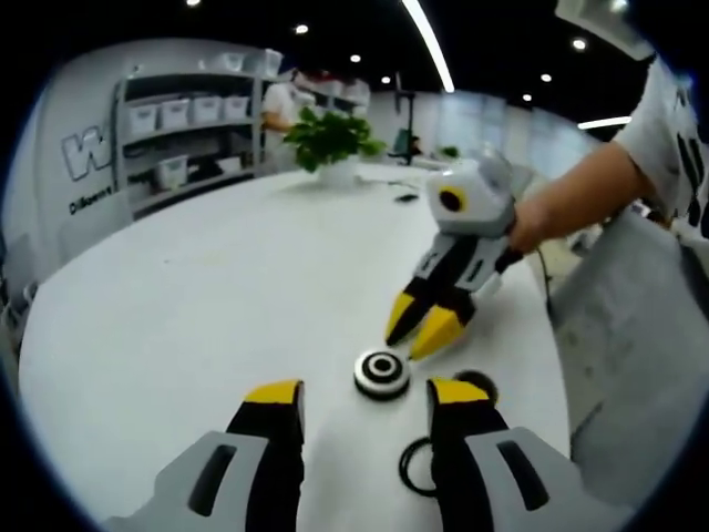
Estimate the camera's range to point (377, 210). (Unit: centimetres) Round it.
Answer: 59 centimeters
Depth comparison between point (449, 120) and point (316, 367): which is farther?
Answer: point (449, 120)
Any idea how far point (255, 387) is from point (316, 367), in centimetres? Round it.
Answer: 5 centimeters
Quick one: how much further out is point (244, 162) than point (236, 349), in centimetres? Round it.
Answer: 210 centimeters
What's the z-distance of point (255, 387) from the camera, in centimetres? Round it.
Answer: 16 centimeters
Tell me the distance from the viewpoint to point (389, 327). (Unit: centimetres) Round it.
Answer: 21 centimeters
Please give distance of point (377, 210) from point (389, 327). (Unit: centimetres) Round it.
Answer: 43 centimeters
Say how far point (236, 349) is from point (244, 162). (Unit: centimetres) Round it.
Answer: 280 centimeters
